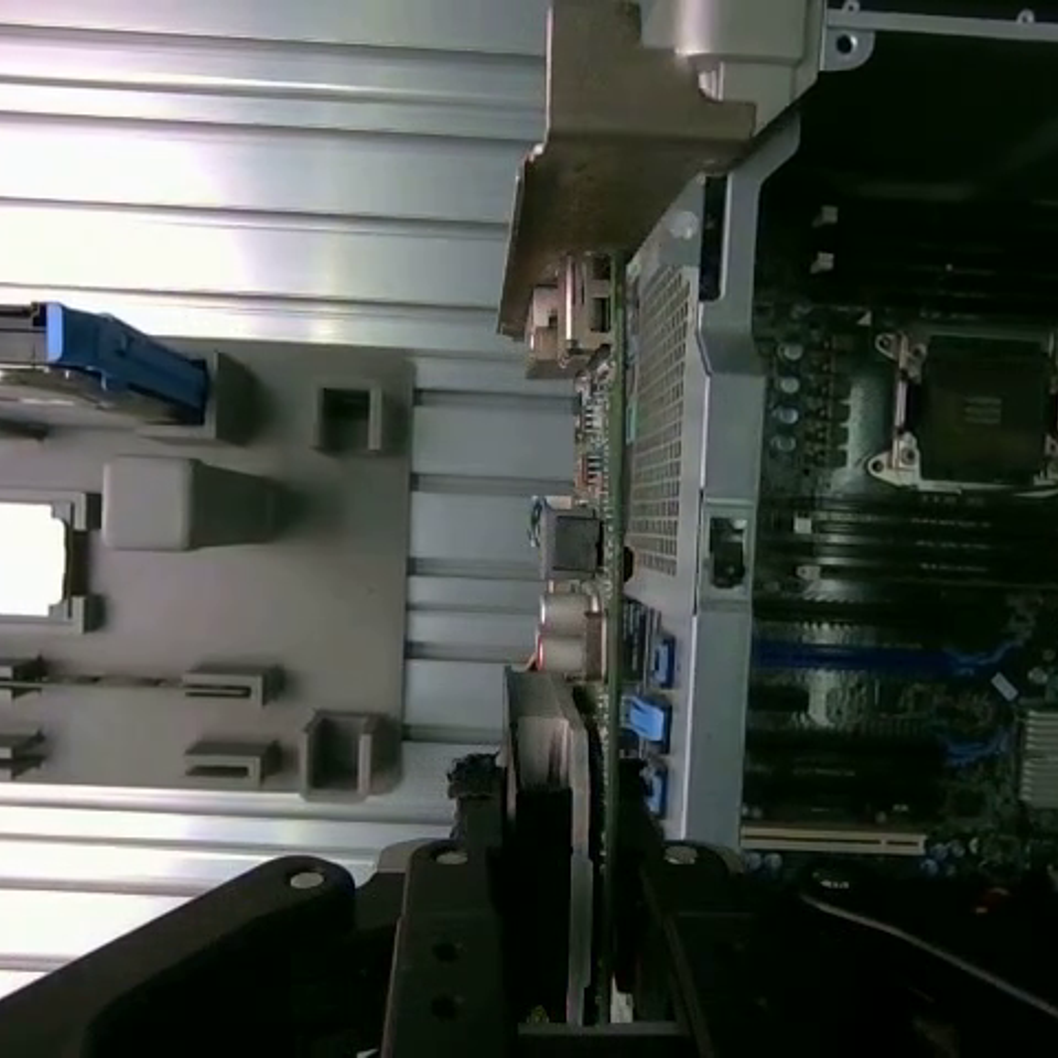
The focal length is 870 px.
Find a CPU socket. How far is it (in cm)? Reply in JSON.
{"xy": [984, 395], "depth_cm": 39.3}
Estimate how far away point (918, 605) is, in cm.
39.6
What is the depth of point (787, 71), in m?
0.24
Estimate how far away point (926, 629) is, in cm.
39.6
